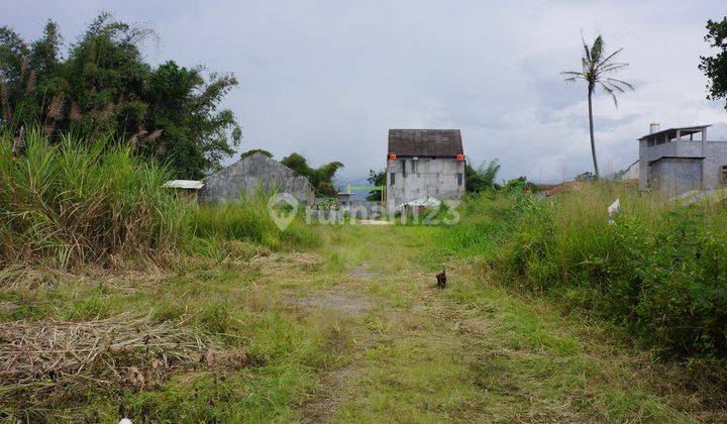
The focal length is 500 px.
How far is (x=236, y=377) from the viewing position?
2.92 meters

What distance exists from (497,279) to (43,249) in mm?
5196

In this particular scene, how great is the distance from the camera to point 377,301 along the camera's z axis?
17.5 ft

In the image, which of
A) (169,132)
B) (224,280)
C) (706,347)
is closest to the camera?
(706,347)

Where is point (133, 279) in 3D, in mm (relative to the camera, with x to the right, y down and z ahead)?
(-2660, 777, 5762)

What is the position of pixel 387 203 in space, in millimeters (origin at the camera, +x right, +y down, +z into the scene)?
(1218, -441, 25547)

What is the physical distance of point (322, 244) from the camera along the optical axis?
966 centimetres

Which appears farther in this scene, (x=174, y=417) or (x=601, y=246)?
(x=601, y=246)

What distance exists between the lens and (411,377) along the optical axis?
308cm

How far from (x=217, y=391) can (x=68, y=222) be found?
433cm

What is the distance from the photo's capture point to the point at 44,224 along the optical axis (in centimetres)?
569

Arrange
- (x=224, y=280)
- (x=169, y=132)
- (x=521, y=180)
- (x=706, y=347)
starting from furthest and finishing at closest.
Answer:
(x=521, y=180) > (x=169, y=132) > (x=224, y=280) > (x=706, y=347)

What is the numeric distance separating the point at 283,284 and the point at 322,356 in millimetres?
2898

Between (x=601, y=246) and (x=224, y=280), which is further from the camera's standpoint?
(x=224, y=280)

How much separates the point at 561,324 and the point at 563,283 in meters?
0.89

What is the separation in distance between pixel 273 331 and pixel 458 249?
5426 millimetres

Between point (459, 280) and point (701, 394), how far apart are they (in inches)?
139

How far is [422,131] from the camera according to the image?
27609 mm

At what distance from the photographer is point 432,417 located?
2.54m

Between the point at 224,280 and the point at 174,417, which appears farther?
the point at 224,280

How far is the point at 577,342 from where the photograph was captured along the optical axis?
144 inches

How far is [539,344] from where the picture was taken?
3693 mm

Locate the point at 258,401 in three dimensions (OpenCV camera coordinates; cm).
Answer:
(-55, 100, 263)
